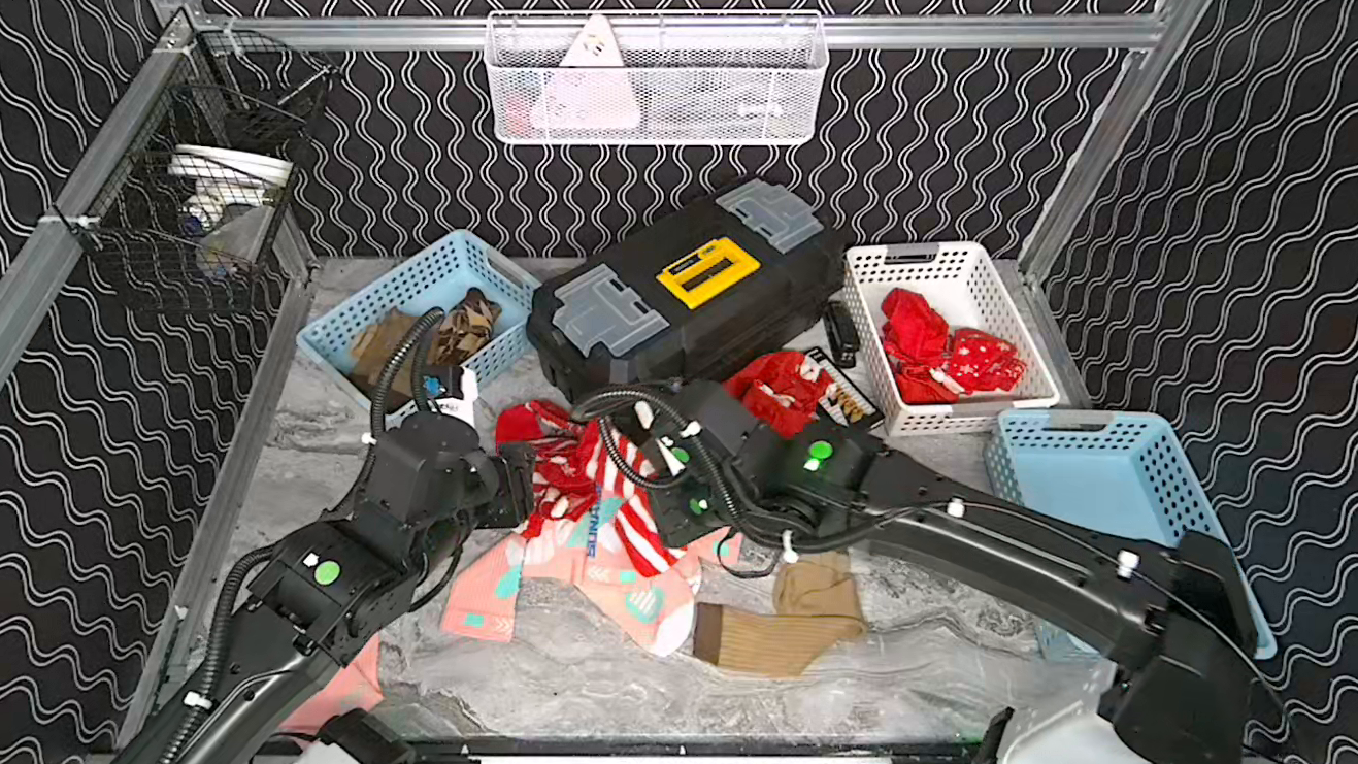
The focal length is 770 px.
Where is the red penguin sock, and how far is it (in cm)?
(916, 337), 103.1 cm
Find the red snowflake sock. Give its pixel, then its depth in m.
(984, 362), 1.025 m
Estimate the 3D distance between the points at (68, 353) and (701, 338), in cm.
66.1
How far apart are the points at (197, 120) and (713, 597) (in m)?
0.891
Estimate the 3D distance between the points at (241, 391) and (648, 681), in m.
0.710
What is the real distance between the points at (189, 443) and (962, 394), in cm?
100.5
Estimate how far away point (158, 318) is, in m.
0.907
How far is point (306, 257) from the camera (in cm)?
123.8
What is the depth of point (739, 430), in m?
0.581
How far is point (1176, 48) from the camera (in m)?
0.949
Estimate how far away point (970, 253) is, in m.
1.149
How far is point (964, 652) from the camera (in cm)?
85.8
